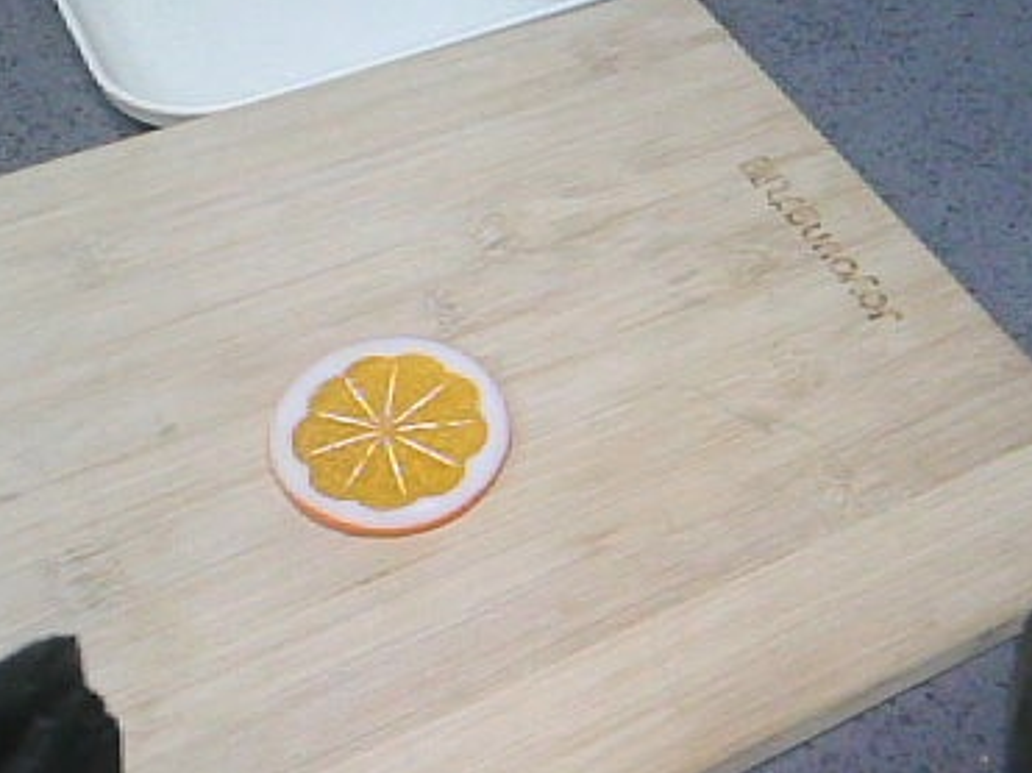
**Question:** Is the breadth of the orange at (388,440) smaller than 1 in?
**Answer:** no

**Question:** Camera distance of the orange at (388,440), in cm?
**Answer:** 32.8 cm

